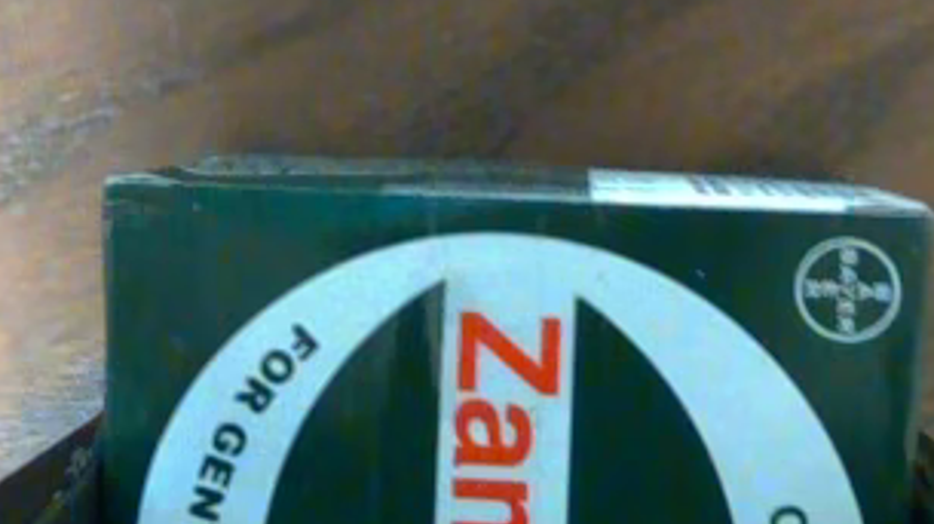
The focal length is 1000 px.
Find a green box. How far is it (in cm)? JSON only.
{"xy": [506, 402], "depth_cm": 7.4}
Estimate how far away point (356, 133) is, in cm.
10.3
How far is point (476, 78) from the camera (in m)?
0.103
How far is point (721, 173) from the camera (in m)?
0.102
